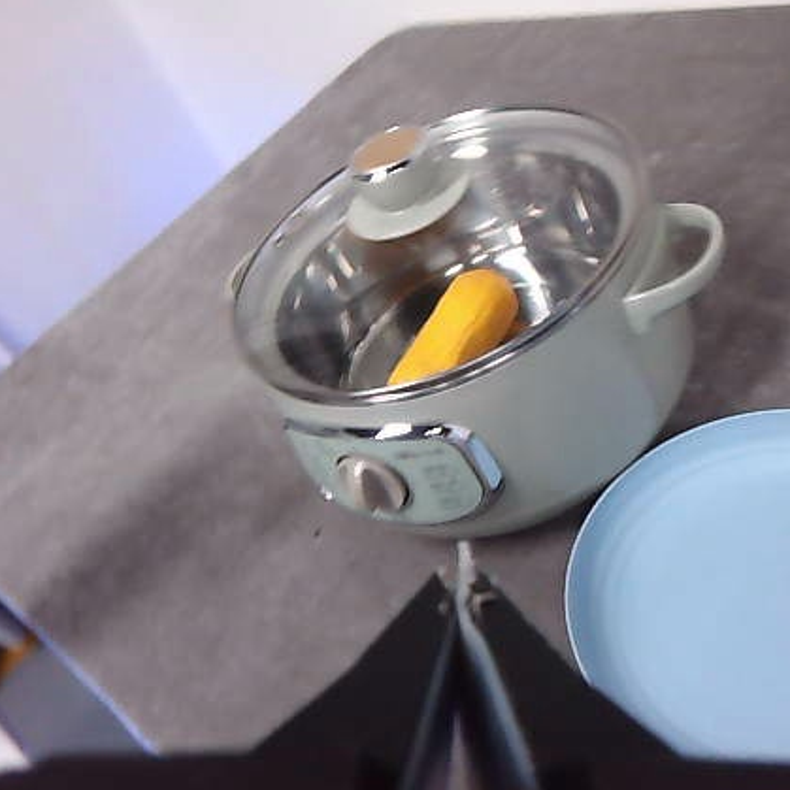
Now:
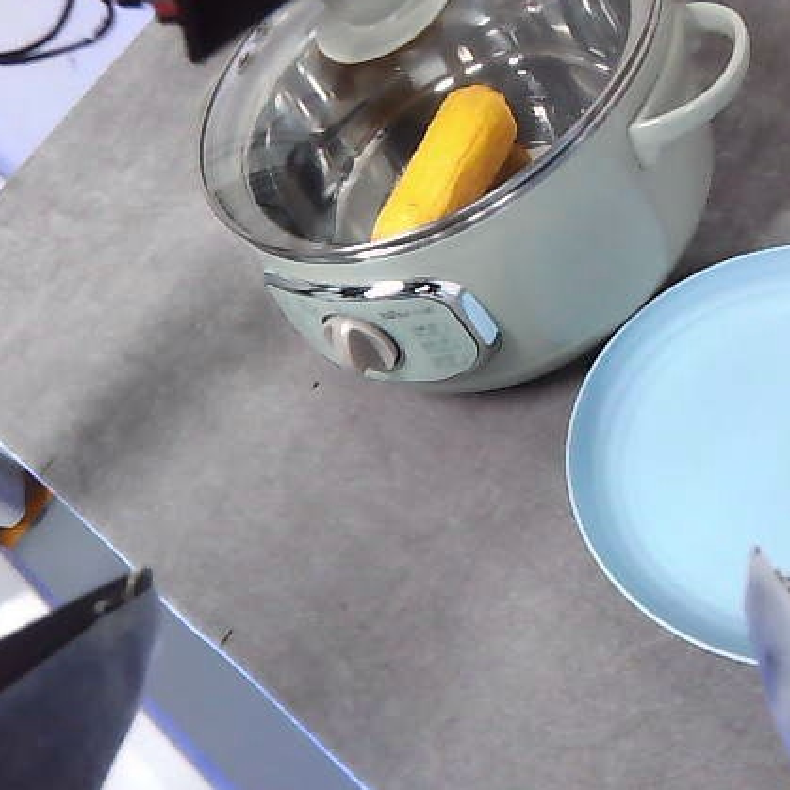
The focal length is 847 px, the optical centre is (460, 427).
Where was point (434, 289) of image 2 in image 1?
[445, 432]
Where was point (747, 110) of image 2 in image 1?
[720, 300]
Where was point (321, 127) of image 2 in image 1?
[346, 294]
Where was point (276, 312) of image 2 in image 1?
[285, 462]
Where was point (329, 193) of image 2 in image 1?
[346, 350]
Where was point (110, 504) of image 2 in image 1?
[100, 648]
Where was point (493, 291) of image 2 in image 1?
[497, 437]
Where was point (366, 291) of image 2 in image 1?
[379, 432]
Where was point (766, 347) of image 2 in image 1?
[750, 501]
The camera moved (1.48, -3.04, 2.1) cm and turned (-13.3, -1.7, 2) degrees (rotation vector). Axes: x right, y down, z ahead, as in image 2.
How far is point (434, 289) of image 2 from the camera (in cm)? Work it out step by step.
Match in image 1: (445, 432)
Lens distortion: small
With the camera's turn undone = (445, 432) rotated by (13.3, 1.7, -2) degrees = (467, 232)
Parallax in y = 232 − 289 = -57 px
Pixels from centre = 232 − 427 = -195 px
Depth = (focal length × move down − pixels from centre × move ahead) / parallax = (847 × (-3.04) − (-195) × 2.1) / (-57) = (-2574.88 − (-409.5)) / (-57) = -2165.38 / (-57) = 38.0 cm
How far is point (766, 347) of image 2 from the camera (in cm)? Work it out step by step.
Match in image 1: (750, 501)
Lens distortion: small
With the camera's turn undone = (750, 501) rotated by (13.3, 1.7, -2) degrees = (780, 292)
Parallax in y = 292 − 347 = -55 px
Pixels from centre = 292 − 427 = -135 px
Depth = (focal length × move down − pixels from centre × move ahead) / parallax = (847 × (-3.04) − (-135) × 2.1) / (-55) = (-2574.88 − (-283.5)) / (-55) = -2291.38 / (-55) = 41.7 cm
